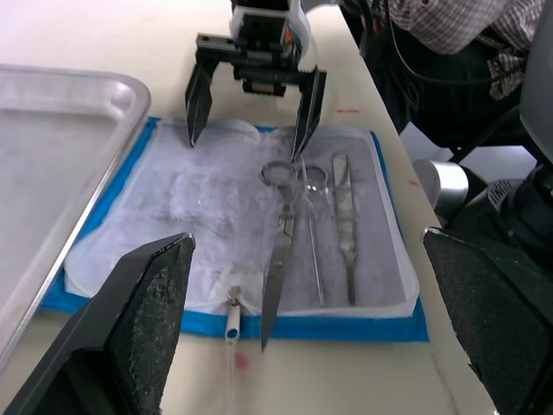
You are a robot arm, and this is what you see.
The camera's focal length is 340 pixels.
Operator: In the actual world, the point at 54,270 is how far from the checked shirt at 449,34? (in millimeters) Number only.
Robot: 780
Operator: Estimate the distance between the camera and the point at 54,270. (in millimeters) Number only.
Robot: 170
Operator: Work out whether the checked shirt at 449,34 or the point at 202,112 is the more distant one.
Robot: checked shirt at 449,34
